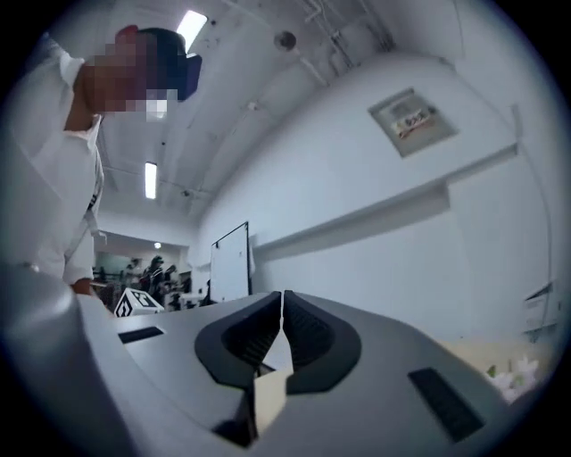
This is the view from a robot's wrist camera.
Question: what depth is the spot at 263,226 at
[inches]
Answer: approx. 55.4 inches

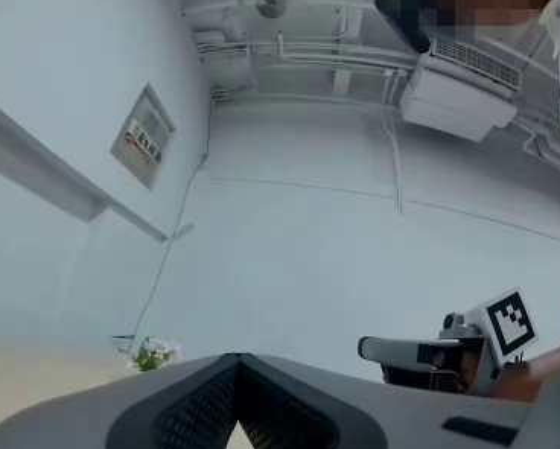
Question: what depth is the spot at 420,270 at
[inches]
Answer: approx. 66.3 inches

